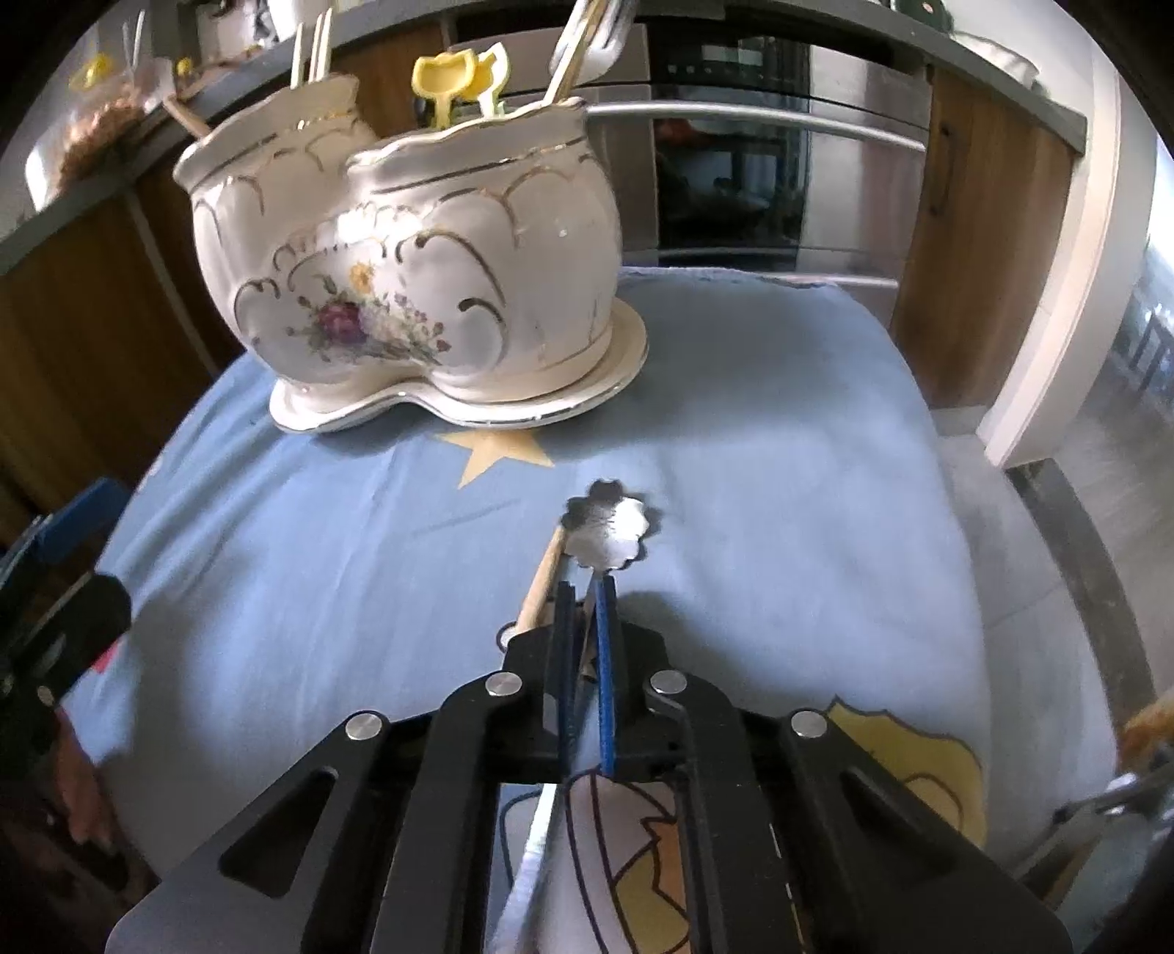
farther of the flower-shaped silver bowl and the oven: the oven
deeper object, the white double ceramic utensil holder vs the blue cloth: the blue cloth
